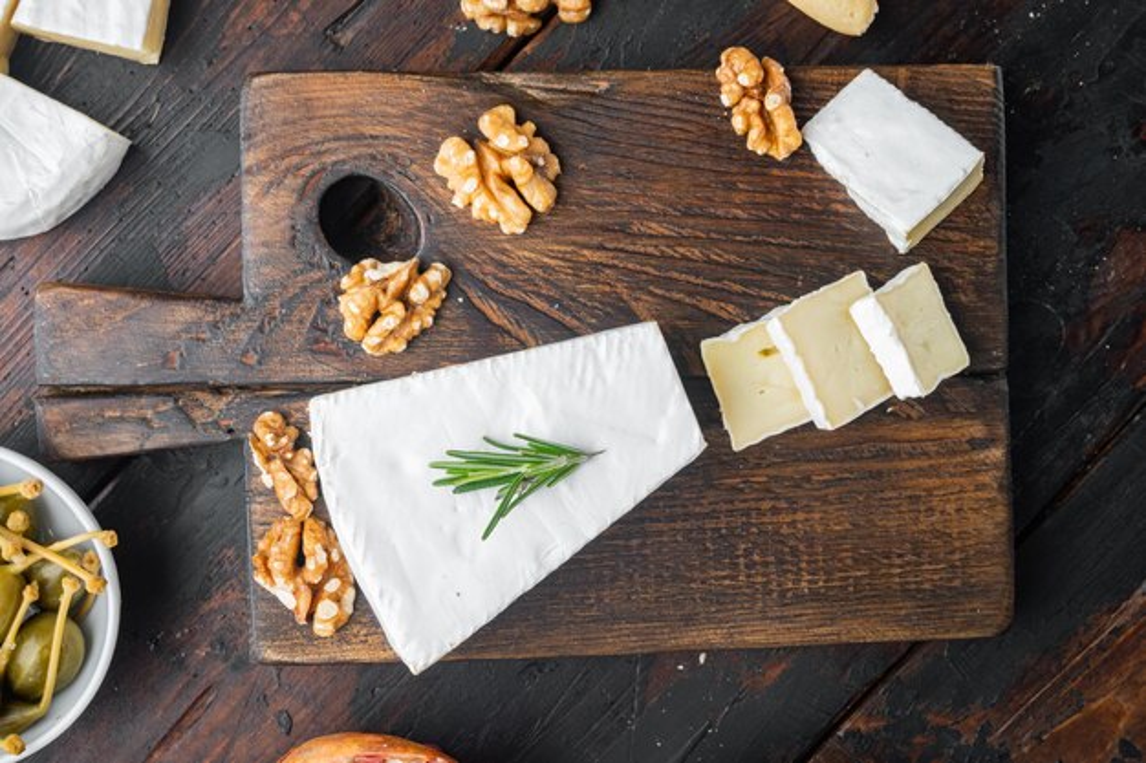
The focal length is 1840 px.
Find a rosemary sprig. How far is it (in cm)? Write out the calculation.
Position in the image: (509, 471)
Edges: (434, 482), (599, 452)
Span in pixels = sqrt((599 - 434)**2 + (482 - 452)**2) = 168 px
Physical span ~ 5.7 cm
Distance from the camera = focal length * physical span / span in pixels = 1840 * 5.7 / 168 = 62.4 cm
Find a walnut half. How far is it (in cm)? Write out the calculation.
Position in the image: (500, 171)
Edges: (449, 138), (550, 209)
Span in pixels = sqrt((550 - 449)**2 + (209 - 138)**2) = 123 px
Physical span ~ 4.4 cm
Distance from the camera = focal length * physical span / span in pixels = 1840 * 4.4 / 123 = 65.8 cm
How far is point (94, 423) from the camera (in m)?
0.66
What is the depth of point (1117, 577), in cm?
70.7
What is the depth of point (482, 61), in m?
0.69
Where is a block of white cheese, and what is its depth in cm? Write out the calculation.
Position in the image: (445, 526)
Edges: (346, 555), (676, 372)
Span in pixels = sqrt((676 - 346)**2 + (555 - 372)**2) = 377 px
Physical span ~ 13.1 cm
Distance from the camera = focal length * physical span / span in pixels = 1840 * 13.1 / 377 = 63.9 cm
